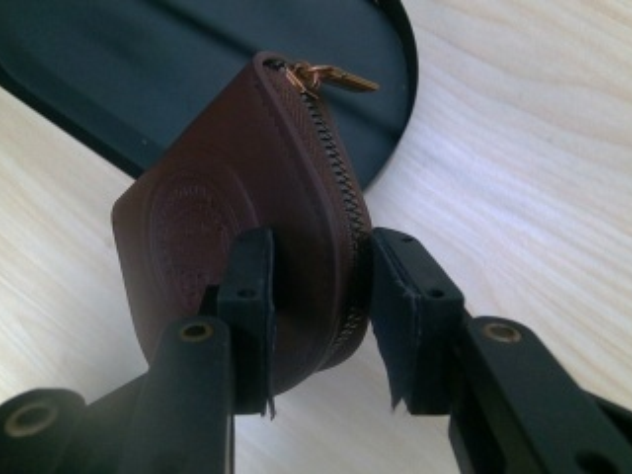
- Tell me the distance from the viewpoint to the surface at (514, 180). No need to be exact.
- About 227 mm.
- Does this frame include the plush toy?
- No.
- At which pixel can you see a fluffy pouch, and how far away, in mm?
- Fluffy pouch not found.
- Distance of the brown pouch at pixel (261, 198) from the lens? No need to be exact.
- About 112 mm.
